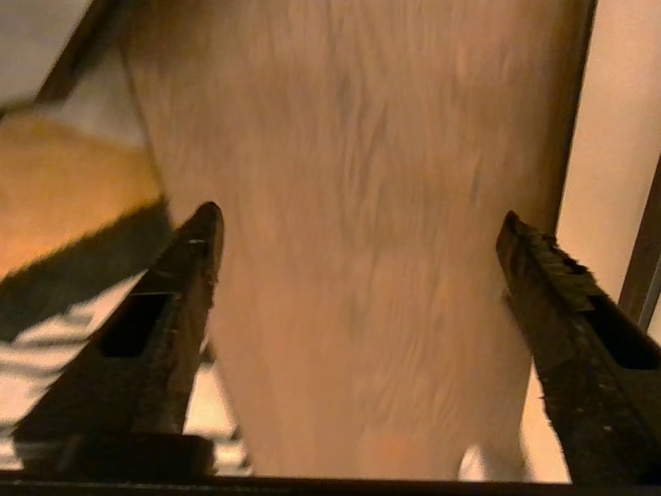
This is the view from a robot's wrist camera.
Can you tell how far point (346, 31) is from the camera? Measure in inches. 18.2 inches
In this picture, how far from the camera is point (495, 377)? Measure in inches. 27.9 inches
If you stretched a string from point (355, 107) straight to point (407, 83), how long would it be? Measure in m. 0.062 metres
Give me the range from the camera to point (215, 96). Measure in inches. 19.2 inches
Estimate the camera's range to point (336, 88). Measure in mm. 489 millimetres
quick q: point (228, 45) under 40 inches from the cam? Yes
